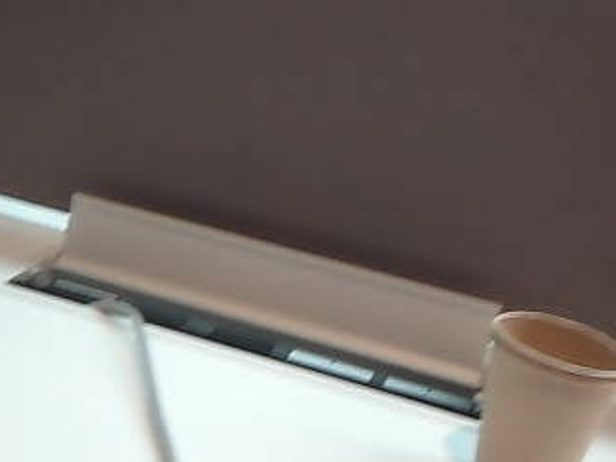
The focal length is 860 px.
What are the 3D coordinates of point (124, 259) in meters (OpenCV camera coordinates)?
(-0.159, 0.025, 0.741)

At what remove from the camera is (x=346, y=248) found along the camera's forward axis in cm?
73.1

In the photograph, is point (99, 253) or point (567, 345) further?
point (99, 253)

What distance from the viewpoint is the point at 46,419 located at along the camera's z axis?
1.644ft

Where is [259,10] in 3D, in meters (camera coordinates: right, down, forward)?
(-0.038, -0.174, 0.681)

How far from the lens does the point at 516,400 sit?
0.496 m

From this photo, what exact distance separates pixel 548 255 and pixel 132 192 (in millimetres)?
357

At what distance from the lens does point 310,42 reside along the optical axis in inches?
26.78

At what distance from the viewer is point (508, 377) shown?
49.8 centimetres

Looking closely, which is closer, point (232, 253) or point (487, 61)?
point (487, 61)

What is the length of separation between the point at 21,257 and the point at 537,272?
0.428 metres

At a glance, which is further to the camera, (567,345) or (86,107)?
(86,107)

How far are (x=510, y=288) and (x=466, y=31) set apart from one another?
21.0 cm

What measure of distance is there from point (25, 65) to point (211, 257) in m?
0.235

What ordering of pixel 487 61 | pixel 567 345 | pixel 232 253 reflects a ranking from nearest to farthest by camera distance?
pixel 567 345 → pixel 487 61 → pixel 232 253

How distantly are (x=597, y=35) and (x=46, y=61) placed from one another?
447 mm

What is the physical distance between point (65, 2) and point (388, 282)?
35.5cm

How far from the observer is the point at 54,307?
647mm

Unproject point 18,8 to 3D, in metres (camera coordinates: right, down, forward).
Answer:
(-0.247, -0.190, 0.729)

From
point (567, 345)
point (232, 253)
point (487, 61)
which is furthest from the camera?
point (232, 253)

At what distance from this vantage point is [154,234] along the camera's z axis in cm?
73.1

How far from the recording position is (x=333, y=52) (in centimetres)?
67.8

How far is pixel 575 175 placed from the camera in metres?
0.667
